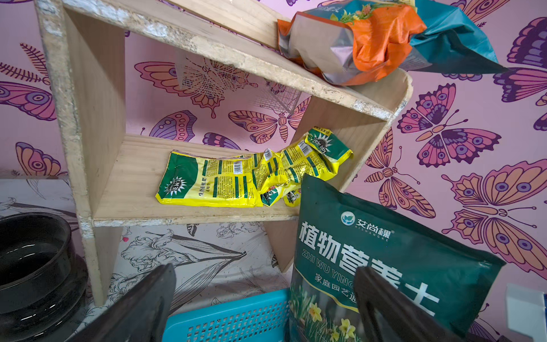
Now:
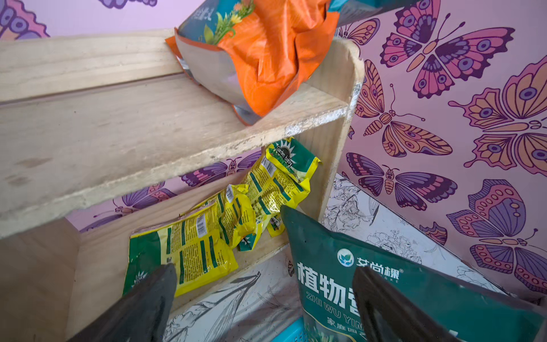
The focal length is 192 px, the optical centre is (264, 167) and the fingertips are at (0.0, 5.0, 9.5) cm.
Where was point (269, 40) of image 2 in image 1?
[373, 37]
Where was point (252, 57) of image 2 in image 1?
[359, 42]
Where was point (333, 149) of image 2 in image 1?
[366, 147]
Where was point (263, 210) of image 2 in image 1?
[293, 175]
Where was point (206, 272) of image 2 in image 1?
[237, 197]
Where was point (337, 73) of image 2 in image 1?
[391, 90]
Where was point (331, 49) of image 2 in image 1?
[395, 71]
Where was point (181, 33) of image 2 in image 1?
[307, 14]
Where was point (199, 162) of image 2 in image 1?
[305, 86]
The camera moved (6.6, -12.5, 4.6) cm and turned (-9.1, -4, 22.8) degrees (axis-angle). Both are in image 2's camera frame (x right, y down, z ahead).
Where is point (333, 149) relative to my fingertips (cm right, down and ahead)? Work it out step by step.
Same point in image 1: (366, 147)
Lens distortion: small
Without the rotation = (366, 147) rotated by (9.1, 4, -22.8) degrees = (365, 70)
Shift in y = 70 - 149 = -79 px
Pixels from centre = 70 - 167 = -97 px
Depth = (focal length * move down - pixels from centre * move ahead) / shift = (192 * (-12.5) - (-97) * 4.6) / (-79) = (-2400 - (-446.2)) / (-79) = -1953.8 / (-79) = 24.7 cm
Right of the camera = (x - centre x) * depth / focal length = (333 - 264) * 24.7 / 192 = 8.9 cm
Down from the camera = (y - centre y) * depth / focal length = (149 - 167) * 24.7 / 192 = -2.3 cm
From the fingertips = (right, down, depth) - fingertips = (8.9, -2.3, 24.7) - (0.0, 5.0, 9.5) = (8.9, -7.3, 15.2) cm
Would closing now pinch that exact spot? no
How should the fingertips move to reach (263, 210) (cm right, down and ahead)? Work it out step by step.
Same point in image 1: (293, 175)
Lens distortion: small
Without the rotation = (293, 175) rotated by (9.1, 4, -22.8) degrees = (302, 130)
Shift in y = 130 - 210 = -80 px
Pixels from centre = 130 - 167 = -37 px
Depth = (focal length * move down - pixels from centre * move ahead) / shift = (192 * (-12.5) - (-37) * 4.6) / (-80) = (-2400 - (-170.2)) / (-80) = -2229.8 / (-80) = 27.9 cm
Right of the camera ~ -0.2 cm
Down from the camera ~ 5.8 cm
From the fingertips = (right, down, depth) - fingertips = (-0.2, 5.8, 27.9) - (0.0, 5.0, 9.5) = (-0.2, 0.8, 18.4) cm
Would closing now pinch that exact spot? no
